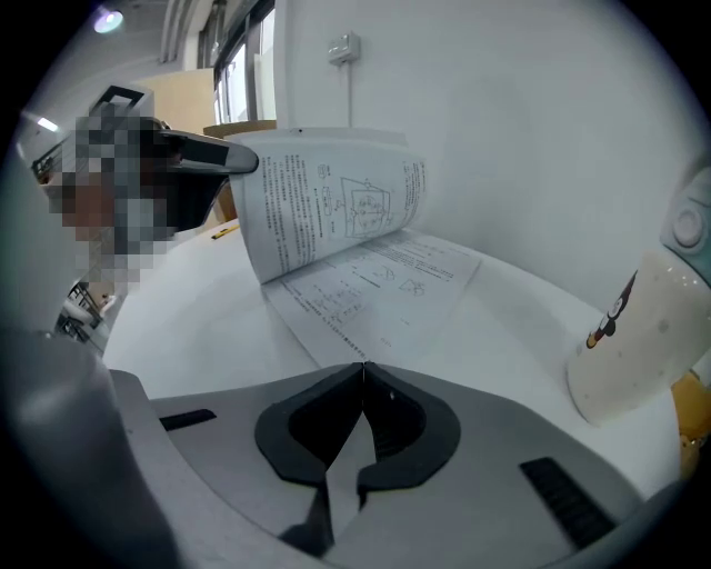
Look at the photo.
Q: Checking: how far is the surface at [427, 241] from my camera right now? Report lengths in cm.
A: 26.6
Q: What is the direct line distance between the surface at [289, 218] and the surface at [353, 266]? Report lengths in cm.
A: 9.7
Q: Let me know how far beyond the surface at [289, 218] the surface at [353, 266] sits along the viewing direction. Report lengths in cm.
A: 4.1
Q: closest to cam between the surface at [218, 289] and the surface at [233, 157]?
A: surface at [233, 157]
